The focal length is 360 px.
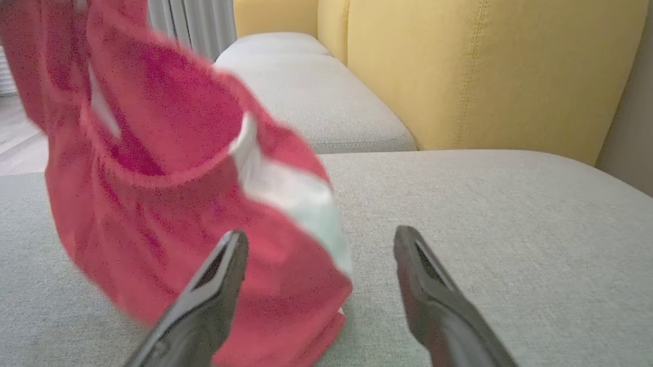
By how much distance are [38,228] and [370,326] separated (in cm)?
30.9

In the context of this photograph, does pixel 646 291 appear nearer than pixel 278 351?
No

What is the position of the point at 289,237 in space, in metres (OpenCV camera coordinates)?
(-0.019, 0.028, 0.186)

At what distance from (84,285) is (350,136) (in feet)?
1.651

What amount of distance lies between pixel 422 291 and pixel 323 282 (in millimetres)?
123

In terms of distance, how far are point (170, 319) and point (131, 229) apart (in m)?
0.140

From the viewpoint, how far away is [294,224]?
0.187 m

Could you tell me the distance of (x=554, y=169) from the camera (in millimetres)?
449

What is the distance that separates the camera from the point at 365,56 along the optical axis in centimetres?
124.3

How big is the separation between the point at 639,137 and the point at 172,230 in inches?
29.91

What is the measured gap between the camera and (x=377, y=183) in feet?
1.286

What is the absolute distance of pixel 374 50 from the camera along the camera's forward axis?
1.115m

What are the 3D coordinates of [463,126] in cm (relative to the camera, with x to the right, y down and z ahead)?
(23.5, -9.7, 63.7)

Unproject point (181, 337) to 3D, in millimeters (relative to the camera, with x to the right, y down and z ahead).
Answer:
(-30, 32, 71)

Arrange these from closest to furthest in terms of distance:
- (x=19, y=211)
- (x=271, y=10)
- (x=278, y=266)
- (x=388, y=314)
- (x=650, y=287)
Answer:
1. (x=278, y=266)
2. (x=388, y=314)
3. (x=650, y=287)
4. (x=19, y=211)
5. (x=271, y=10)

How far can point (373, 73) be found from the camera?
112.9 cm

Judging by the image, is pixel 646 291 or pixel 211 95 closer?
pixel 211 95

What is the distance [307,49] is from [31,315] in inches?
66.12

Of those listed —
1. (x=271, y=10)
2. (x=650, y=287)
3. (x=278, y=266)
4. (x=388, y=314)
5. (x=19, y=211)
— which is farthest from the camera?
(x=271, y=10)

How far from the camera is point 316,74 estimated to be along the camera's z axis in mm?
1084

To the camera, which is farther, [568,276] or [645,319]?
[568,276]

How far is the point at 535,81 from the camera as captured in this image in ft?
1.948

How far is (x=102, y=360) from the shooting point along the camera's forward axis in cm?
19.8
